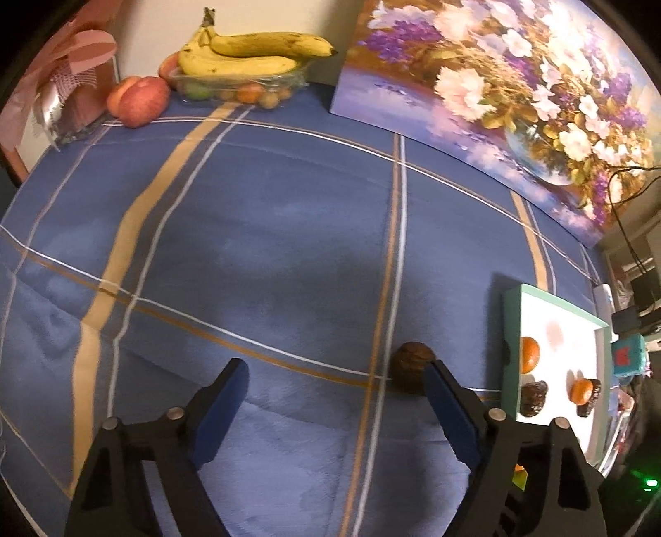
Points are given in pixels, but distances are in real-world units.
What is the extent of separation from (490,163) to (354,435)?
1.235 ft

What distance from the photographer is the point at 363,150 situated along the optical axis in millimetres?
249

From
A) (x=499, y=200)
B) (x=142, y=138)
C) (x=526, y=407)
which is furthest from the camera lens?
(x=499, y=200)

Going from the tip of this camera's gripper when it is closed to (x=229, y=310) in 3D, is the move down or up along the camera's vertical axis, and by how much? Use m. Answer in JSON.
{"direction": "up", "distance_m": 0.021}

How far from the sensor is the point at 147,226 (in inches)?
6.72

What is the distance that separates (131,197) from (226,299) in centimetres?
15.5

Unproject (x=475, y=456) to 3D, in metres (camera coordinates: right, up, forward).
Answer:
(0.045, -0.053, 0.059)

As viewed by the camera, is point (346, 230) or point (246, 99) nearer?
point (346, 230)

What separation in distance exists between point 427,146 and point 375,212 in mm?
167

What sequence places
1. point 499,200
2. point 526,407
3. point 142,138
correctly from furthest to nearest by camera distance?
1. point 499,200
2. point 142,138
3. point 526,407

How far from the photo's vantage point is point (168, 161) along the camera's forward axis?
0.644ft

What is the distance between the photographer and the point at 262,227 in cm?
19.2

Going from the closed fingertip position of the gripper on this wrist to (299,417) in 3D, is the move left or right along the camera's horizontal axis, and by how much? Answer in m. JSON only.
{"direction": "left", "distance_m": 0.023}

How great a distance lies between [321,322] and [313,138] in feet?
0.660

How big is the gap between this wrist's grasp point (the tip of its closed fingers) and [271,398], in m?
0.060

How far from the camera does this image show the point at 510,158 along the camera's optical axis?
10.37 inches

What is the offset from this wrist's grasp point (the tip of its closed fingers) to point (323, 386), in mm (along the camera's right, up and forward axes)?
(-7, -31, 33)

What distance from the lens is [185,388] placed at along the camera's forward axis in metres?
0.141

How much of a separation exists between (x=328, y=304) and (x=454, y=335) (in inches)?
4.38

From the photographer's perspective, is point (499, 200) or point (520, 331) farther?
point (499, 200)

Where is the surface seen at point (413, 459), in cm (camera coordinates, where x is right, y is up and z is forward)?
(6.0, -12.9, 15.6)

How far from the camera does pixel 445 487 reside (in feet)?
0.490

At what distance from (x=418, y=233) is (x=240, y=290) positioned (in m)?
0.162

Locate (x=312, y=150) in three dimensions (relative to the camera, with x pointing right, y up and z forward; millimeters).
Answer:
(-23, 145, 234)

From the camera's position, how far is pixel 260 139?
22.7 centimetres

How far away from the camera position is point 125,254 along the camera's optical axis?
159 mm
